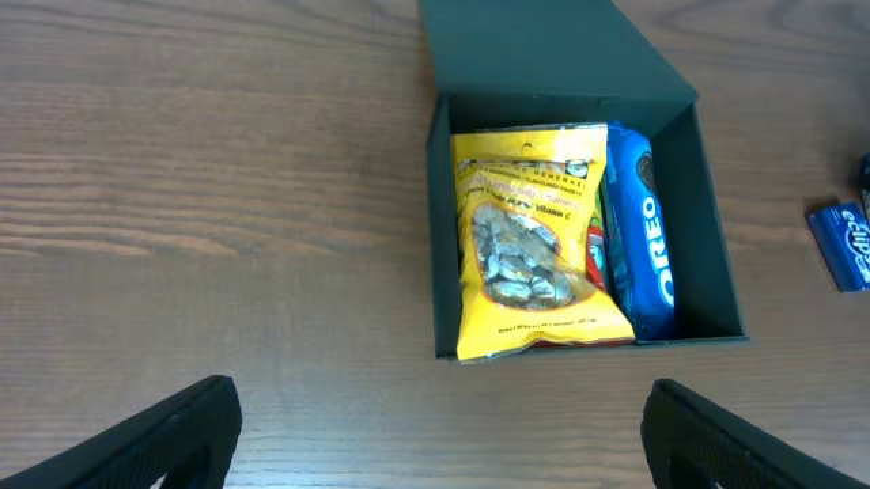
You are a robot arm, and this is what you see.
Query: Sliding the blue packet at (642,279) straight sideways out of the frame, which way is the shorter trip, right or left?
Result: Right
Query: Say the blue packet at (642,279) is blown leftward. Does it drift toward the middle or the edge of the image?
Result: The middle
